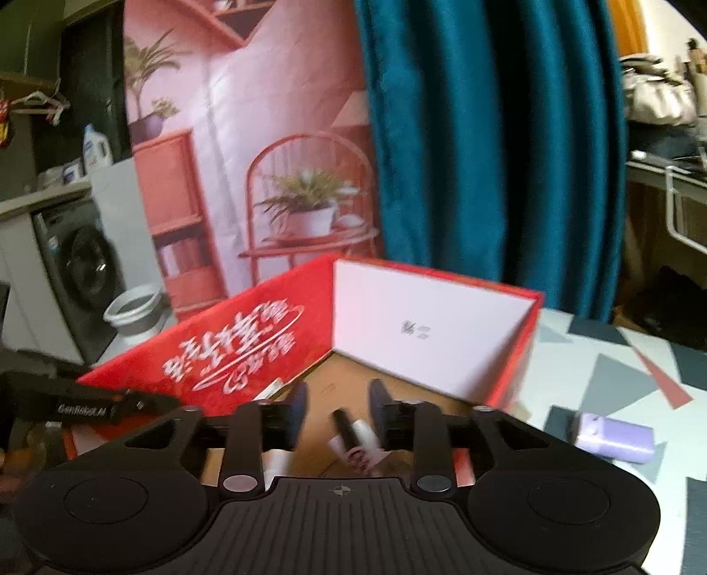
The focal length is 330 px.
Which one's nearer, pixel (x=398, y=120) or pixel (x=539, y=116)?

pixel (x=539, y=116)

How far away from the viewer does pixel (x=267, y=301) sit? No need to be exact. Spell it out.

thirty-two centimetres

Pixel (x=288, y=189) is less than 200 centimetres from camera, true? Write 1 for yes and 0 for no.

1

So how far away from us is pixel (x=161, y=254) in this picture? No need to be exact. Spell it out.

one hundred centimetres

